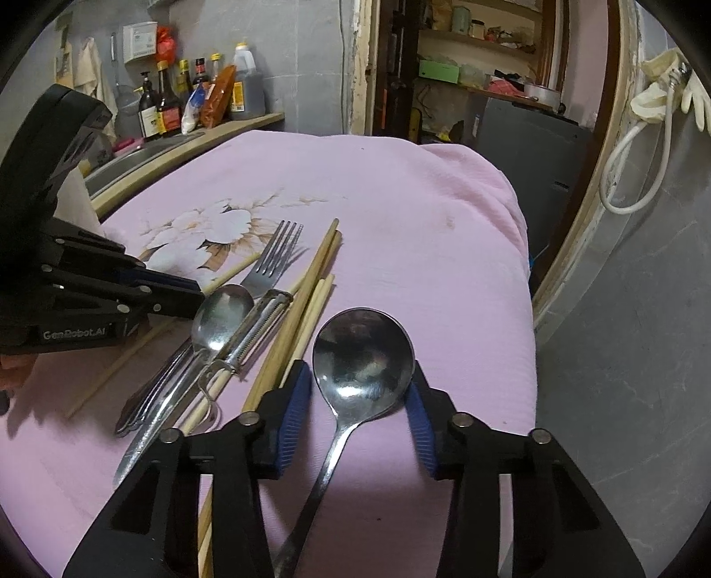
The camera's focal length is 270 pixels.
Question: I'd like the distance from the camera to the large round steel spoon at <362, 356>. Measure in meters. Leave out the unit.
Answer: 0.106

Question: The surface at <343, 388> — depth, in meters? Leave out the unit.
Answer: 0.107

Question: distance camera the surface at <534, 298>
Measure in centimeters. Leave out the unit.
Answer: 84.5

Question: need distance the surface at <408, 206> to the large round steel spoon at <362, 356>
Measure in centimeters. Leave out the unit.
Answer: 18.0

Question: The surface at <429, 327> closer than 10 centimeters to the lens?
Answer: no

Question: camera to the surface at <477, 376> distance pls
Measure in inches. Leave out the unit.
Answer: 5.0

